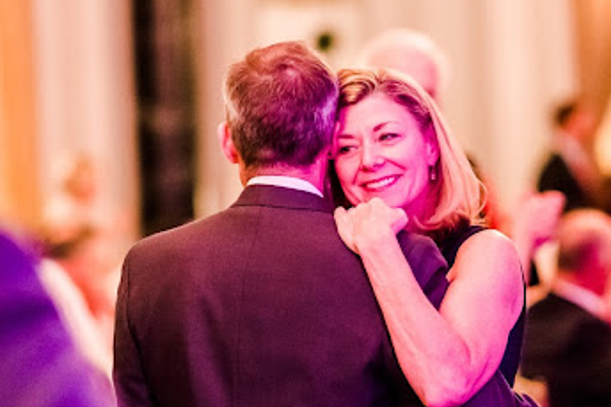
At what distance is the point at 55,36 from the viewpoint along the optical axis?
10201 mm

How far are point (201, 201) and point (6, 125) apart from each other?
1.30 m

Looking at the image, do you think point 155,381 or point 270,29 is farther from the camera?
point 270,29

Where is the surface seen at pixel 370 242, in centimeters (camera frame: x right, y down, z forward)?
(9, 6, 237)

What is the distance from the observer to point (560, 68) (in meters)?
10.6

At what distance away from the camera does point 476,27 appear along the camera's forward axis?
35.4ft

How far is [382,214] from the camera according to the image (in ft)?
7.91

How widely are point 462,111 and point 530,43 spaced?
62cm

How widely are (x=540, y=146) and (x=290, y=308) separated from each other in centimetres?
826

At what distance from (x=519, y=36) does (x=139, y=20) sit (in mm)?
2416

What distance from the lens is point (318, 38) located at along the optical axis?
428 inches

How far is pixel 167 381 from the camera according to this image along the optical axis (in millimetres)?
2430

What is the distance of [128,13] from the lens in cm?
1041

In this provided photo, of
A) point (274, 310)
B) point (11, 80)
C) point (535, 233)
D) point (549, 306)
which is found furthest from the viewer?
point (11, 80)

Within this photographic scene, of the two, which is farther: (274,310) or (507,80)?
(507,80)

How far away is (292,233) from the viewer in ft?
7.95

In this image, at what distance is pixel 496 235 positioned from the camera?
2613mm

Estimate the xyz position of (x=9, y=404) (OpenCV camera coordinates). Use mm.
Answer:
(-190, 129, 1052)

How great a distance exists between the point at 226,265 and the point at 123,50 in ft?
26.6

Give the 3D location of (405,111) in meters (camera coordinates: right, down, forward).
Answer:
(0.16, -0.15, 2.67)

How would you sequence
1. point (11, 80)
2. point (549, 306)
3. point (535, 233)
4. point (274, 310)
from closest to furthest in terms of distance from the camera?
1. point (274, 310)
2. point (535, 233)
3. point (549, 306)
4. point (11, 80)

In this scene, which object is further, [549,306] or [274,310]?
[549,306]

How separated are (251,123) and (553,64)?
328 inches
